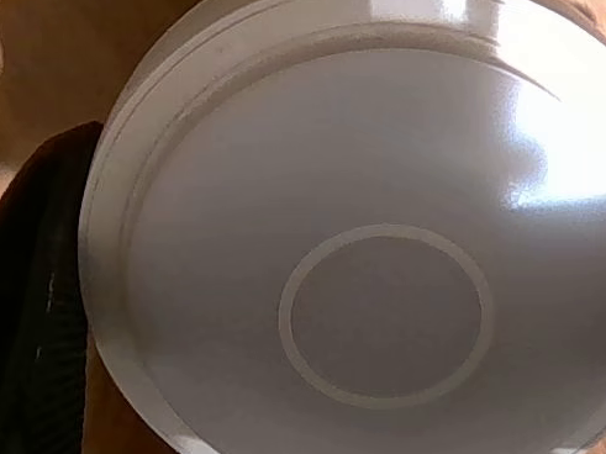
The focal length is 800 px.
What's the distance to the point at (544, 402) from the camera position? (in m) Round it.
0.10 metres
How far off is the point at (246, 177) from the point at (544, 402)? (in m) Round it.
0.05 metres
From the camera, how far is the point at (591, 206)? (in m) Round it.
0.09 metres
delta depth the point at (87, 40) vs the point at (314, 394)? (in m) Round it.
0.06 metres
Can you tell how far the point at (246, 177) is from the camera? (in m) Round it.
0.09 metres
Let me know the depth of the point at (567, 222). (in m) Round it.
0.09 metres
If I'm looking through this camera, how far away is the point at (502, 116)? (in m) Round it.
0.08 metres
